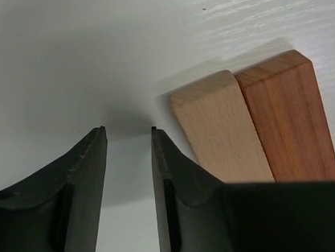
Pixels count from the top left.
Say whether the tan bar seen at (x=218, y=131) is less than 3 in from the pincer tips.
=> yes
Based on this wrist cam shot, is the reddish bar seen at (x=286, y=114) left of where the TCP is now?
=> no
